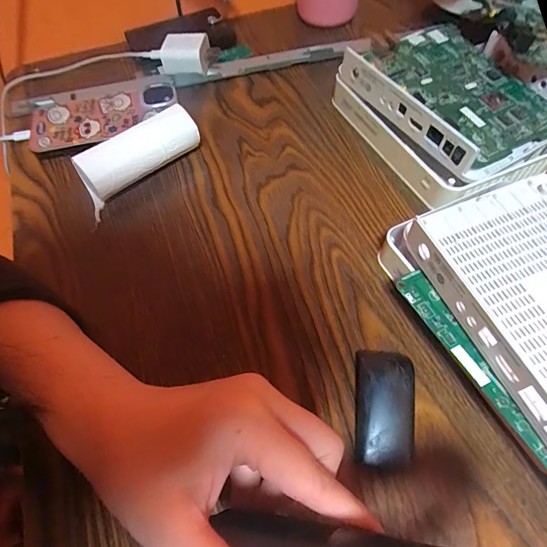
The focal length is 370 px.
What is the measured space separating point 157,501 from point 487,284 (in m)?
0.22

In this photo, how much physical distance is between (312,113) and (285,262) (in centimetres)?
17.9

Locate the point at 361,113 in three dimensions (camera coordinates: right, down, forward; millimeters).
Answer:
(78, -143, 345)

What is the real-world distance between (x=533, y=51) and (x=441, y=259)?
23.0 cm

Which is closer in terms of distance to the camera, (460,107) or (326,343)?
(326,343)

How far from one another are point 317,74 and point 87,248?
290 mm

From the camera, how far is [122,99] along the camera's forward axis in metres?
0.38

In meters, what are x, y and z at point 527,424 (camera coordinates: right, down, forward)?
(0.133, 0.079, 0.196)

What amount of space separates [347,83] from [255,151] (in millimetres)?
103

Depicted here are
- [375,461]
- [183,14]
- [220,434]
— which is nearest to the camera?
[220,434]

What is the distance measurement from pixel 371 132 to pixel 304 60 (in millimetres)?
130

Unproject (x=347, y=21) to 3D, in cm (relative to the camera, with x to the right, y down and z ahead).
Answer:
(8.4, -28.9, 44.8)

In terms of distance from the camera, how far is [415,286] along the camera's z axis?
24.3 cm

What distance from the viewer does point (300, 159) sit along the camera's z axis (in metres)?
0.34

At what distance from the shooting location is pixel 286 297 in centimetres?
26.8

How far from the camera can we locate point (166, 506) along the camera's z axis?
4.90 inches

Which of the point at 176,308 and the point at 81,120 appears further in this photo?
the point at 81,120

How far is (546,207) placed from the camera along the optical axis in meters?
0.26

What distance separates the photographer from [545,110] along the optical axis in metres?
0.32

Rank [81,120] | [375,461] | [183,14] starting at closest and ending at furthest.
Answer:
[375,461] → [81,120] → [183,14]

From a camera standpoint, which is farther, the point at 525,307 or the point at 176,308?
the point at 176,308

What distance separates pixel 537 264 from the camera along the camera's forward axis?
0.24m

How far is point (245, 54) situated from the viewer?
0.41 meters
